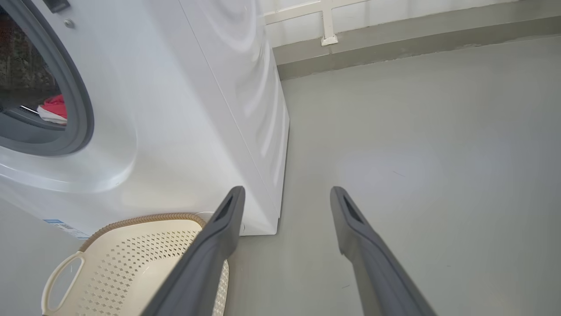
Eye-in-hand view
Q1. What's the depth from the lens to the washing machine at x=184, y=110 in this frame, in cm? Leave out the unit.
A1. 22.6

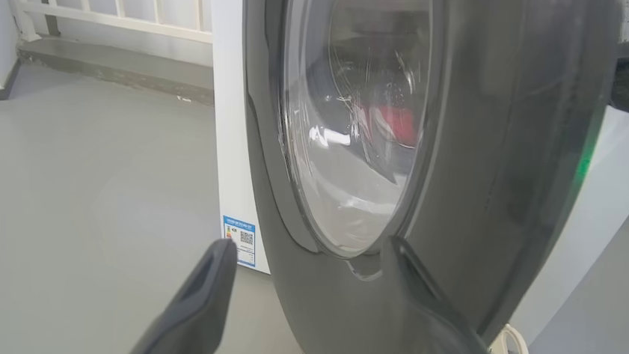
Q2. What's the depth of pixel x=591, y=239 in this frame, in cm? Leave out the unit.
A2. 46.4

